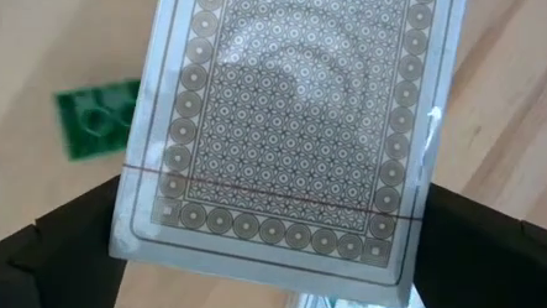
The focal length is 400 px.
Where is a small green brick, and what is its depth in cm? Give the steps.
Location: (94, 109)
Endpoints: (96, 87), (107, 152)
Span in pixels = sqrt((107 - 96)^2 + (152 - 87)^2) = 66 px
Physical span: about 3.0 cm
Depth = focal length * physical span / span in pixels = 400 * 3.0 / 66 = 18.2 cm
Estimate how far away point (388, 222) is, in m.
0.084
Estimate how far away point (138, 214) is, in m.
0.082
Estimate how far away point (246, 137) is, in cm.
8.3
